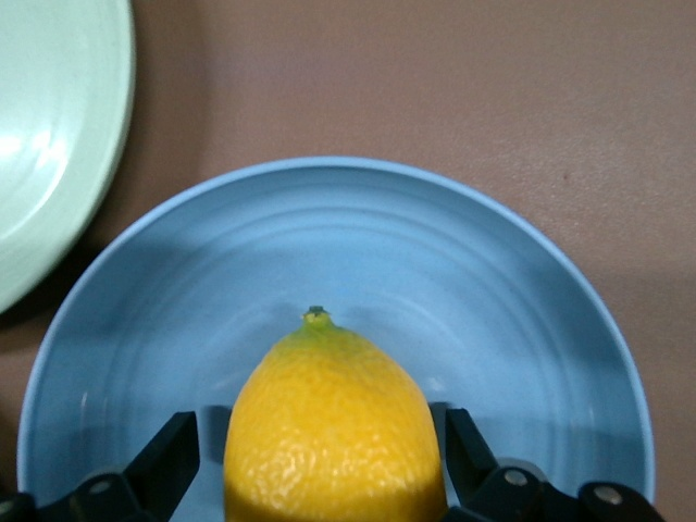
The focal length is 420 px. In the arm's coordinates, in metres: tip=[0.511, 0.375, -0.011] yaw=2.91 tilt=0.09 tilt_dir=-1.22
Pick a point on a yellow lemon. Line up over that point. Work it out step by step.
Yellow lemon: pixel (332, 425)
Where the gripper would land: (322, 415)
Offset right in the picture ≈ 0.010 m
Offset up in the picture ≈ 0.026 m, ignoring height (the point only appears below the landing spot because of the viewpoint)
Picture right, in the arm's axes = (cos(yaw), sin(yaw)) = (cos(2.91), sin(2.91)) = (-0.973, 0.230)
Picture up, in the arm's axes = (-sin(yaw), cos(yaw)) = (-0.230, -0.973)
Move = offset right · picture right + offset up · picture up = 0.010 · (-0.973, 0.230) + 0.026 · (-0.230, -0.973) = (-0.016, -0.023) m
Goal = tip + move = (0.511, 0.375) + (-0.016, -0.023) = (0.495, 0.352) m
Distance to move = √((-0.016)² + (-0.023)²) = 0.028 m
Lined up before the move (within 0.02 m)? 0.028 ≥ 0.02, so no
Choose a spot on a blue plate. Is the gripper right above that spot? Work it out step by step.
Blue plate: pixel (489, 282)
Where the gripper would land: (322, 415)
Offset right in the picture ≈ 0.058 m
Offset up in the picture ≈ 0.054 m
Picture right, in the arm's axes = (cos(yaw), sin(yaw)) = (cos(2.91), sin(2.91)) = (-0.973, 0.230)
Picture up, in the arm's axes = (-sin(yaw), cos(yaw)) = (-0.230, -0.973)
Move = offset right · picture right + offset up · picture up = 0.058 · (-0.973, 0.230) + 0.054 · (-0.230, -0.973) = (-0.069, -0.039) m
Goal = tip + move = (0.511, 0.375) + (-0.069, -0.039) = (0.442, 0.336) m
Distance to move = √((-0.069)² + (-0.039)²) = 0.079 m
Lined up (within 0.02 m)? 0.079 ≥ 0.02, so no
